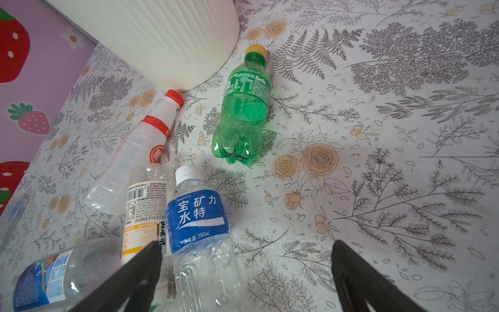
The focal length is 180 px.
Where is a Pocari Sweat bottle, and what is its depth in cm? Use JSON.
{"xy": [207, 280], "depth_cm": 15.4}
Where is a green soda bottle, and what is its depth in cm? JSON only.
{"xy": [238, 137], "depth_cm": 20.2}
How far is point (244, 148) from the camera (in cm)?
20.0
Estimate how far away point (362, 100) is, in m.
0.214
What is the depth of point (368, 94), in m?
0.214
